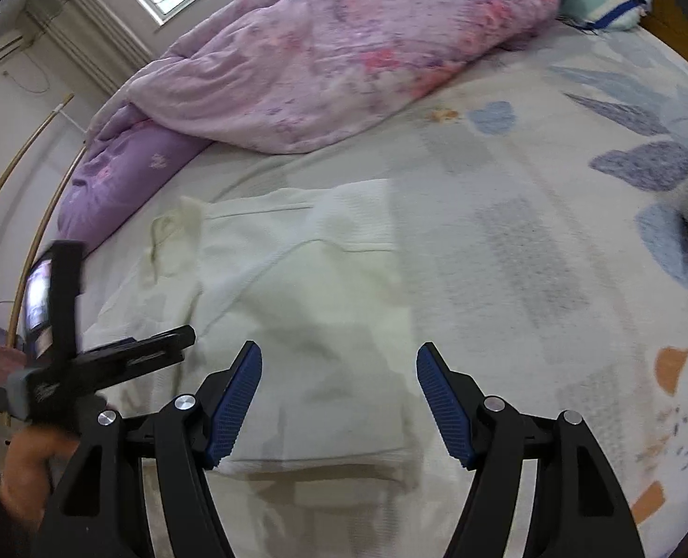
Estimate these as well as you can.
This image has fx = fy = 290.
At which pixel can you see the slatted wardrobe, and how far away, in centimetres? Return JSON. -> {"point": null, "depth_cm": null}
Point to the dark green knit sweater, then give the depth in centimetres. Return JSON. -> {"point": null, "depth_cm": null}
